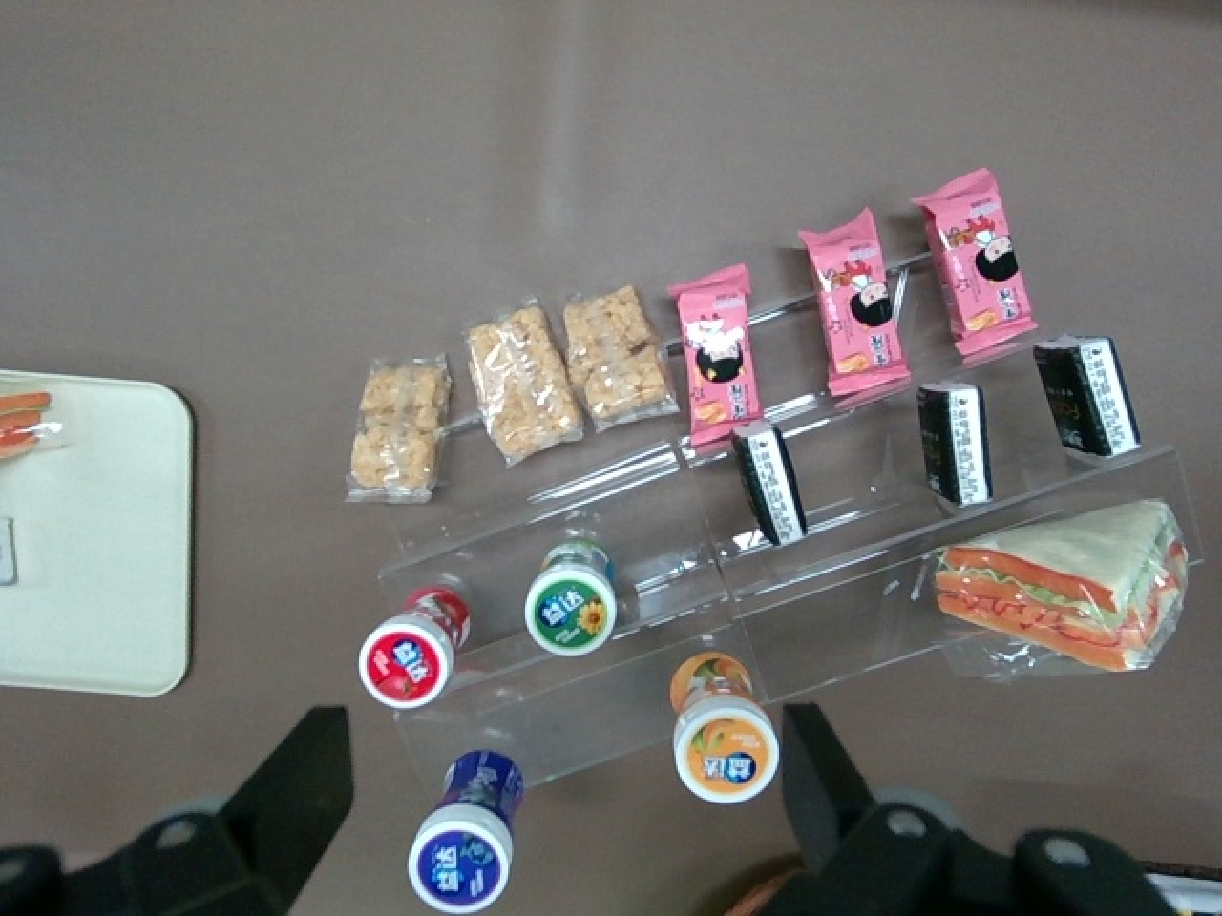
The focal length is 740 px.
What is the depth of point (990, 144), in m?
0.572
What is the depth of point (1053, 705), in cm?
62.3
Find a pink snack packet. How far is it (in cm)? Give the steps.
Pixel: (965, 218)
Endpoints: (951, 181), (999, 342)
Size in the image = √((999 - 951)² + (342 - 181)²) = 168 px
Physical size ≈ 12.2 cm
Depth = focal length × physical size / size in the image = 740 × 12.2 / 168 = 53.7 cm
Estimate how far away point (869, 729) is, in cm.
62.8
